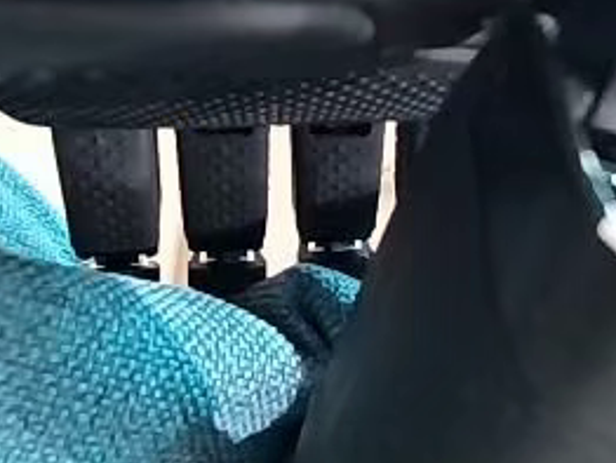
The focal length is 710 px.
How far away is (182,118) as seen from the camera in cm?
9.4

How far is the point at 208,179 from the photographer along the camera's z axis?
0.455ft

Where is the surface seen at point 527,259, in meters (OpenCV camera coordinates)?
(0.019, 0.002, 0.062)

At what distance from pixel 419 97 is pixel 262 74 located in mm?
21

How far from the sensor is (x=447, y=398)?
72 mm

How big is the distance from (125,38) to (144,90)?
0.015m

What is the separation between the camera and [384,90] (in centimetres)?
8.7

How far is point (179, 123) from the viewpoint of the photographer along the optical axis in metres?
0.094

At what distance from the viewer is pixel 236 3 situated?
0.069 meters

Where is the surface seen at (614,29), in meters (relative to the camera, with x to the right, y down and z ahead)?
(0.025, -0.017, 0.060)

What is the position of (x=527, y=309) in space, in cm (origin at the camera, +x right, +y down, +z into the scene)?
(1.9, 0.7, 6.3)

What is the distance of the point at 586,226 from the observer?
2.24 inches

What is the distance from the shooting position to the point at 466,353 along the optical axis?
69 mm

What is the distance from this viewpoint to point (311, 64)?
80mm
